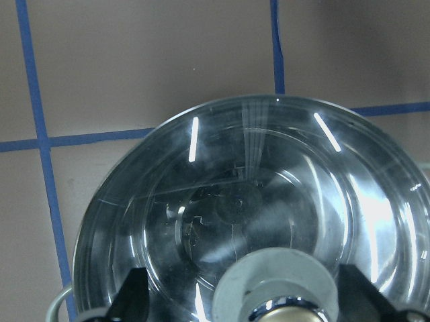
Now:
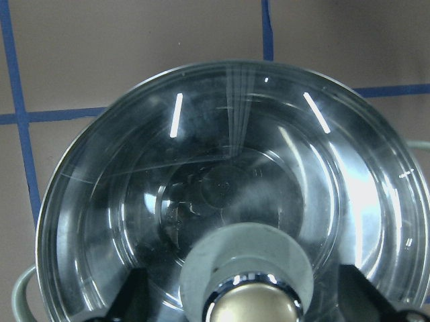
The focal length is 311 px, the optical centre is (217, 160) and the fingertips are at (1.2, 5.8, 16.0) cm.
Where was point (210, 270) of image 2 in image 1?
[242, 293]
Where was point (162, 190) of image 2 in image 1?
[182, 210]
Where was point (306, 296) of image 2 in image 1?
[332, 316]
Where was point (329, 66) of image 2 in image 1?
[336, 87]
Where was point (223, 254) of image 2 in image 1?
[254, 278]
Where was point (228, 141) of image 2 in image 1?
[245, 162]
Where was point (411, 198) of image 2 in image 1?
[423, 211]
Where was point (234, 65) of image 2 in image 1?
[249, 100]
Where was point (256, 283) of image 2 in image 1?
[288, 306]
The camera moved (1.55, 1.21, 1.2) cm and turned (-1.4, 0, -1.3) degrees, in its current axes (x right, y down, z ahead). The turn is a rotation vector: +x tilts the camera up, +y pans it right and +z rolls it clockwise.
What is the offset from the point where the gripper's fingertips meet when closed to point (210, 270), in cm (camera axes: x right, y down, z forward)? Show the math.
Match in image 1: (242, 293)
Lens distortion: small
With the camera's turn undone = (242, 293) rotated by (1.4, 0, 1.3) degrees = (239, 285)
Parallax in x = 239 - 210 = 29 px
Pixels from centre = 239 - 217 = 22 px
Depth = (focal length * move right - pixels from centre * move ahead) / parallax = (311 * 1.55 - 22 * 1.2) / 29 = (482.05 - 26.4) / 29 = 455.65 / 29 = 15.7 cm
Right of the camera = (x - centre x) * depth / focal length = (210 - 217) * 15.7 / 311 = -0.4 cm
Down from the camera = (y - centre y) * depth / focal length = (270 - 160) * 15.7 / 311 = 5.6 cm
From the fingertips = (right, down, depth) - fingertips = (-0.4, 5.6, 15.7) - (1.2, 5.8, 16.0) = (-1.6, -0.2, -0.3) cm
Between the fingers? yes
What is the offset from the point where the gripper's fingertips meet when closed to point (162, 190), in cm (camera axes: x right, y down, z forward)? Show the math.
Match in image 1: (182, 210)
Lens distortion: small
With the camera's turn undone = (182, 210) rotated by (1.4, 0, 1.3) degrees = (181, 201)
Parallax in x = 181 - 162 = 19 px
Pixels from centre = 181 - 217 = -36 px
Depth = (focal length * move right - pixels from centre * move ahead) / parallax = (311 * 1.55 - (-36) * 1.2) / 19 = (482.05 - (-43.2)) / 19 = 525.25 / 19 = 27.6 cm
Right of the camera = (x - centre x) * depth / focal length = (162 - 217) * 27.6 / 311 = -4.9 cm
Down from the camera = (y - centre y) * depth / focal length = (190 - 160) * 27.6 / 311 = 2.7 cm
From the fingertips = (right, down, depth) - fingertips = (-4.9, 2.7, 27.6) - (1.2, 5.8, 16.0) = (-6.1, -3.1, 11.6) cm
Between the fingers? no
